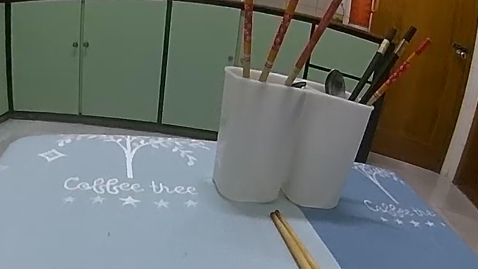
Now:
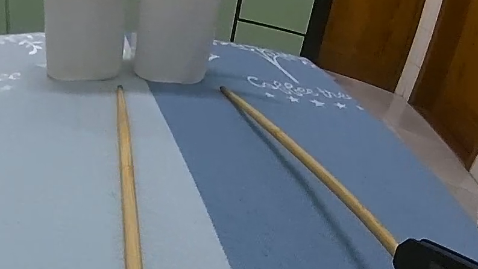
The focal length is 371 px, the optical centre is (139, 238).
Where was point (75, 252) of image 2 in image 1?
out of view
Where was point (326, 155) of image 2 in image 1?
out of view
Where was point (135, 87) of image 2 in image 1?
[292, 213]
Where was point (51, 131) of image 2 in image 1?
[254, 256]
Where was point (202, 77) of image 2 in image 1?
[337, 203]
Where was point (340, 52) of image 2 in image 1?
[390, 135]
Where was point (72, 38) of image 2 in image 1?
[249, 167]
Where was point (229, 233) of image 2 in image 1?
out of view
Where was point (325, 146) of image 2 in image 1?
[429, 266]
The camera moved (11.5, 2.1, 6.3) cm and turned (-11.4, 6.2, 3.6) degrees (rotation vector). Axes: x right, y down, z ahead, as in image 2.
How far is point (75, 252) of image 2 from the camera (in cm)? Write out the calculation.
Match in image 1: out of view, so can't triangulate
Depth ≈ 15.8 cm
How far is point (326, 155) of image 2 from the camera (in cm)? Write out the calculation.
Match in image 1: out of view, so can't triangulate
Depth ≈ 24.1 cm
